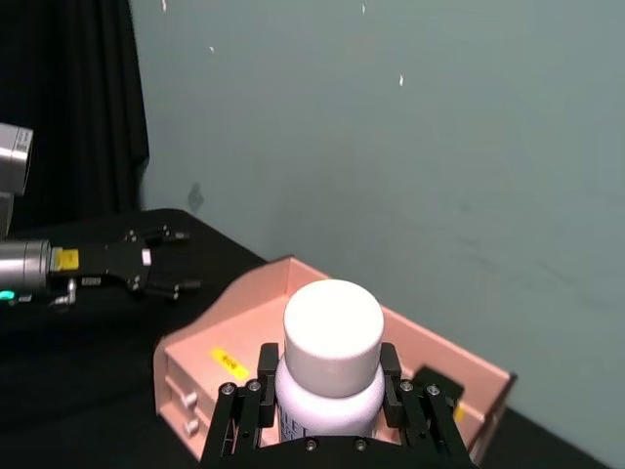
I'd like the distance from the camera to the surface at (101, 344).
about 0.490 metres

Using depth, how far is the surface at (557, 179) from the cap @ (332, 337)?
about 0.402 metres

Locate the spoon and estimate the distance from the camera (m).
The camera can't see the spoon from here.

